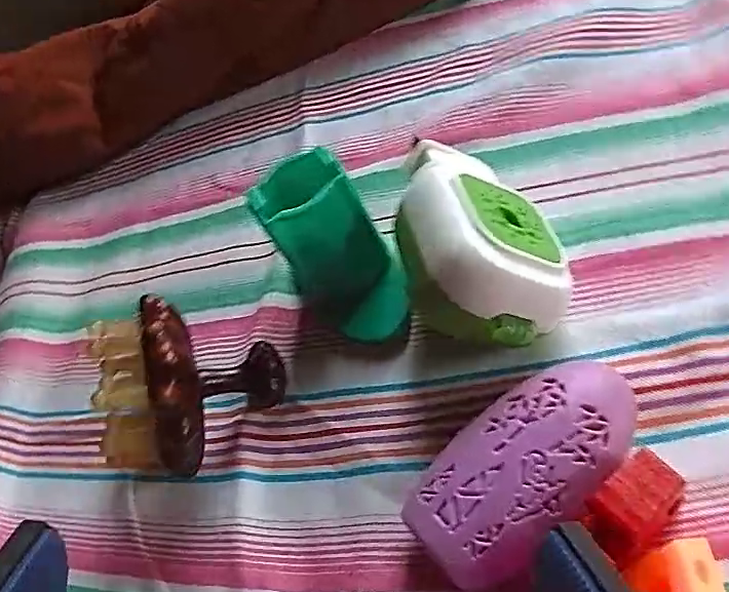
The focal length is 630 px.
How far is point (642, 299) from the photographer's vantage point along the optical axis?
198mm

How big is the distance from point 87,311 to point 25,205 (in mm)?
156

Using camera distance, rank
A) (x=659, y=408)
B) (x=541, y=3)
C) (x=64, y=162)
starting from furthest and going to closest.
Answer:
(x=64, y=162) > (x=541, y=3) > (x=659, y=408)

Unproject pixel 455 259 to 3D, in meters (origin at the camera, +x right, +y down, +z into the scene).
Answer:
(0.026, -0.010, 0.176)

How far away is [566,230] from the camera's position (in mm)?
225

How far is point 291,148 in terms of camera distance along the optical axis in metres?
0.31

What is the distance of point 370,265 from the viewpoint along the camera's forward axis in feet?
0.76

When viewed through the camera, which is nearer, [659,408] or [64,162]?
[659,408]

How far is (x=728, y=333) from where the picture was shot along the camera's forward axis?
179mm

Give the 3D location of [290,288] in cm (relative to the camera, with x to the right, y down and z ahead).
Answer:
(-3.0, -0.3, 25.6)

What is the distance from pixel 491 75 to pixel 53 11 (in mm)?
818

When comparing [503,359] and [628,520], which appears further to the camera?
[503,359]

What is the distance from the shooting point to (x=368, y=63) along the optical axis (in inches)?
12.84

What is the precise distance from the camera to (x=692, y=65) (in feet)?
0.80

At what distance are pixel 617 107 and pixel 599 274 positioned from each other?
0.09m

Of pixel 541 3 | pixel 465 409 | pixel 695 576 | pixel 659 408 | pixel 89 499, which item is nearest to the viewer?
pixel 695 576

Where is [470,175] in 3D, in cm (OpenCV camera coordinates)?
(3.5, -3.9, 20.1)

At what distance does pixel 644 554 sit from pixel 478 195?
114mm

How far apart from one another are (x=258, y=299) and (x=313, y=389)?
0.175 feet

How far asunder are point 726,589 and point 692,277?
0.337 ft

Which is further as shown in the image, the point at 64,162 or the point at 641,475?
the point at 64,162

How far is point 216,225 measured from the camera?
0.30m

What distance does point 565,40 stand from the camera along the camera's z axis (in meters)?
0.28
